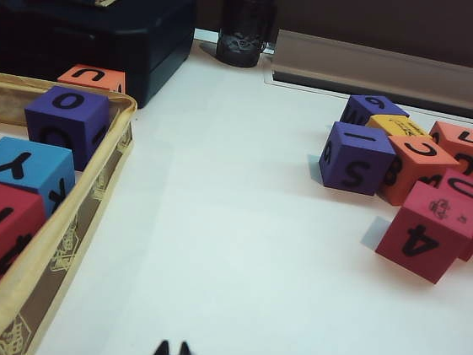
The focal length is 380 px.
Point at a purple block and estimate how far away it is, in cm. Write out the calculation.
Pixel: (357, 156)
Edge pixels: (323, 152), (389, 165)
Span in the image = √((389 − 323)² + (165 − 152)²) = 67 px
Real span ≈ 6.5 cm
Distance = focal length × real span / span in the image = 380 × 6.5 / 67 = 36.9 cm
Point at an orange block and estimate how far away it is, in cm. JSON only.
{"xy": [82, 75], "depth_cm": 37.6}
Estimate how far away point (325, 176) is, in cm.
38.9
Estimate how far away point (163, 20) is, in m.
0.450
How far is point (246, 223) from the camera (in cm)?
32.3
